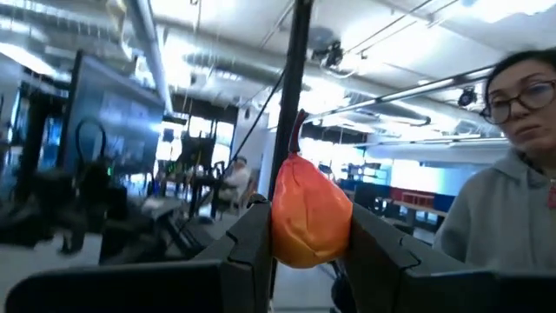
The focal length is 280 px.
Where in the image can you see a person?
(512, 191)

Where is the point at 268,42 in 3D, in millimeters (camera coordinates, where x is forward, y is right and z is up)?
(3828, -156, 1599)

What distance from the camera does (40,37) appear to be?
4.026 m

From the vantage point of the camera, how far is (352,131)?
495.9 cm

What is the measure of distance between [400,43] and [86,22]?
4.012m

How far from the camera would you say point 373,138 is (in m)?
4.970

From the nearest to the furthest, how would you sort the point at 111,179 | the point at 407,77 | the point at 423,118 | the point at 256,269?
the point at 256,269 < the point at 111,179 < the point at 407,77 < the point at 423,118

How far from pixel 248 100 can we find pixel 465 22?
3447 millimetres

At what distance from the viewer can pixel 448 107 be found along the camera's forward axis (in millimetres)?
4467

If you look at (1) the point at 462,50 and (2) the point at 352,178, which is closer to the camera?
(1) the point at 462,50

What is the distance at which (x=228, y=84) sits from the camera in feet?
15.678

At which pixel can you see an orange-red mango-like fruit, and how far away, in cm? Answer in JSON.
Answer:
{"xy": [310, 218], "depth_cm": 8.1}

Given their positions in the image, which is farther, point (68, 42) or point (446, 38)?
point (68, 42)

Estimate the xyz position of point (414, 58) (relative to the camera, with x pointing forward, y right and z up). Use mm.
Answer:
(3534, 1702, 1274)

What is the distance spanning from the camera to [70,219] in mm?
406

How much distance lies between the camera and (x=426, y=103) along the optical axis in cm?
440.9

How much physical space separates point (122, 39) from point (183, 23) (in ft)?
3.074

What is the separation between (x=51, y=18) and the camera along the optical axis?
3.656 m

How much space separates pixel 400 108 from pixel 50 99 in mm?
4460
